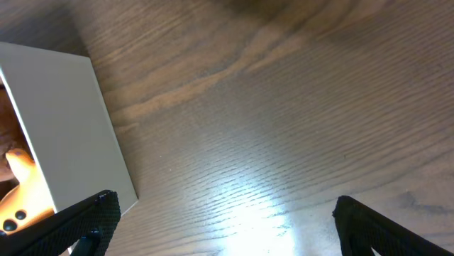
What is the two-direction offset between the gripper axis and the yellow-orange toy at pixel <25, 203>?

left 0.209 m; down 0.101 m

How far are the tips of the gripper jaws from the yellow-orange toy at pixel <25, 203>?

0.256 m

